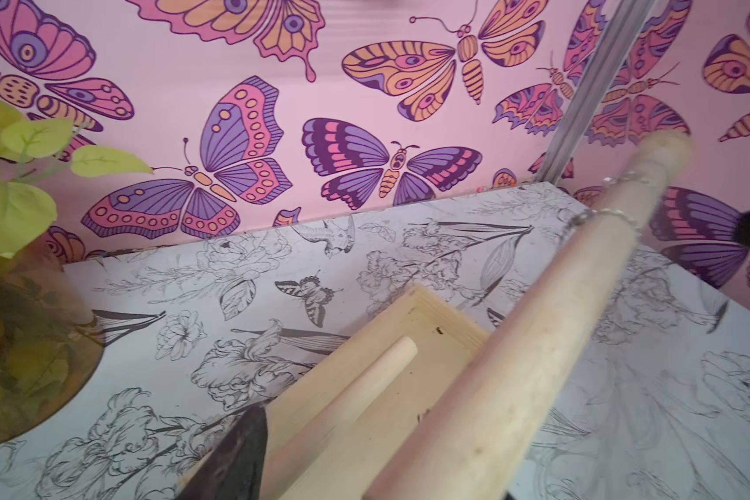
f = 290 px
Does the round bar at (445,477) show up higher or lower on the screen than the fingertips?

lower

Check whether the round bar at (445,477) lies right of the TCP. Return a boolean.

true

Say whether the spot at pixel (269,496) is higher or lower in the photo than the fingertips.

lower

